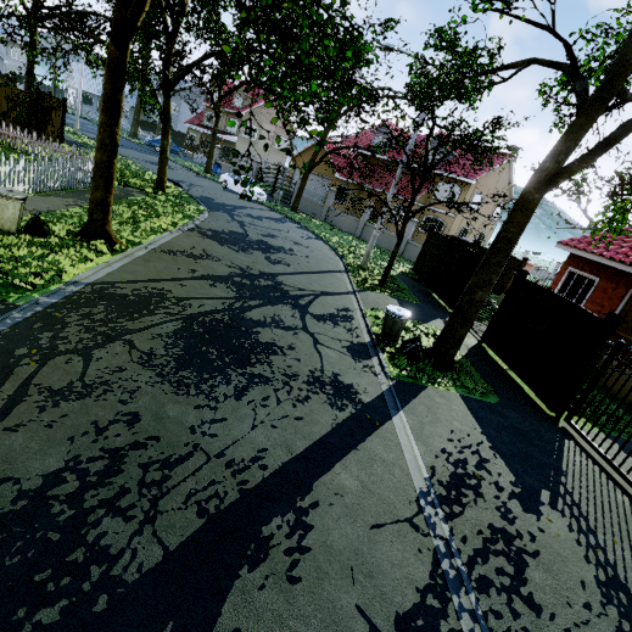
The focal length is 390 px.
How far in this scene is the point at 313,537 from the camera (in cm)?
432

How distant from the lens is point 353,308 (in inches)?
501

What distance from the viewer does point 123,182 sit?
60.7 ft

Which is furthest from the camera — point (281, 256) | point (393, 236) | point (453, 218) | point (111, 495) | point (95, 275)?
point (453, 218)

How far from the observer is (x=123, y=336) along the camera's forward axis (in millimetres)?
6630

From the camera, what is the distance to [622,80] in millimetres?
7963

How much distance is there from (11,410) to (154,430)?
164 centimetres

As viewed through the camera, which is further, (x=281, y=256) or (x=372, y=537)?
(x=281, y=256)

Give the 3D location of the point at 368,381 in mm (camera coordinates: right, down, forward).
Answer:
(1079, 1389, 8290)

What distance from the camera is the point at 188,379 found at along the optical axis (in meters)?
6.14

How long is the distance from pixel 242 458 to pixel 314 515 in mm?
1142

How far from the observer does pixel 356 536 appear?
4.54 meters

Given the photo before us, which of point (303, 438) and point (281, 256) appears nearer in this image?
point (303, 438)

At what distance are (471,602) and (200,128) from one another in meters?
50.4

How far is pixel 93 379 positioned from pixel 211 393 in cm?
170

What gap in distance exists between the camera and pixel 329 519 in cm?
463

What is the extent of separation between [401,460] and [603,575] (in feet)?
9.08

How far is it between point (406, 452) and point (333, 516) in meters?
2.19

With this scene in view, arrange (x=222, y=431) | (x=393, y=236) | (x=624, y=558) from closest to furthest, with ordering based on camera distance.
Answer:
(x=222, y=431) < (x=624, y=558) < (x=393, y=236)

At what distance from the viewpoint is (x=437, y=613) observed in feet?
13.3

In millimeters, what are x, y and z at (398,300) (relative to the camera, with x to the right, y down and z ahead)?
(3139, -602, 15249)

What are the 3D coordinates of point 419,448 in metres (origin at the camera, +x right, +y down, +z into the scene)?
(1.72, 2.23, 6.66)

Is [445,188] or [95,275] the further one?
[445,188]
